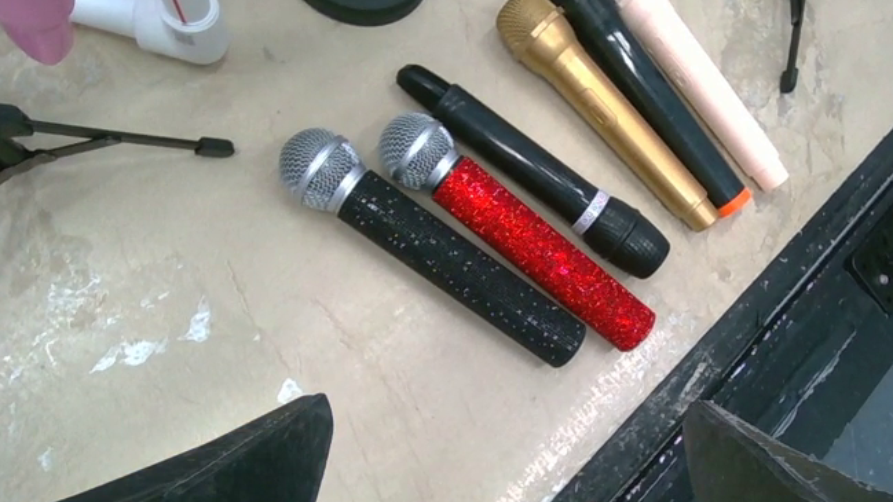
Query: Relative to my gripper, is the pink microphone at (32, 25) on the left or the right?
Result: left
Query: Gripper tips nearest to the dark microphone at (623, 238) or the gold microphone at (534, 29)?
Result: dark microphone
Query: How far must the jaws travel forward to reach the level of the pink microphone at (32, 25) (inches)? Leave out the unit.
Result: 6.1
